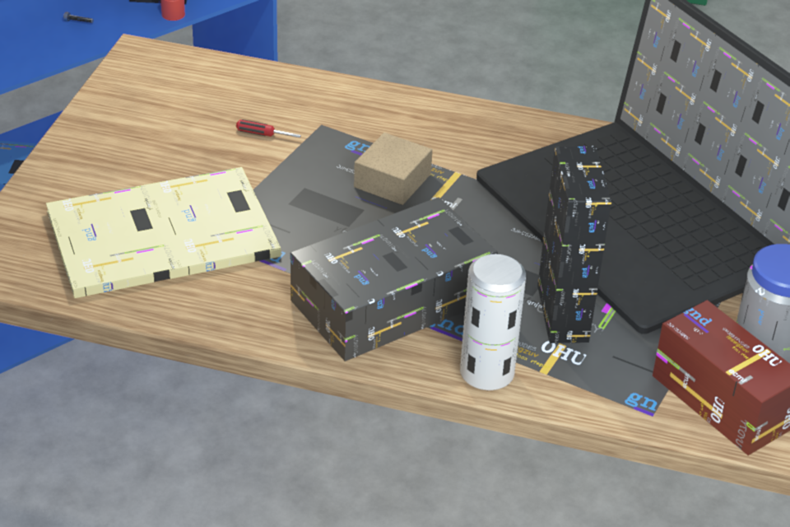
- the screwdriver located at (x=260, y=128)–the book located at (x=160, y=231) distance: 0.22 metres
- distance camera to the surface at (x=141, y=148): 1.79 metres
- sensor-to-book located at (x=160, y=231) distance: 1.66 metres
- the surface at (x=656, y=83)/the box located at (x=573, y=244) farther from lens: The surface at (x=656, y=83)
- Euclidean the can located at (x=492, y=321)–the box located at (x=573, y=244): 0.11 metres
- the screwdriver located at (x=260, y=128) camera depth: 1.81 metres
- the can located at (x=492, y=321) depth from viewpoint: 1.44 metres
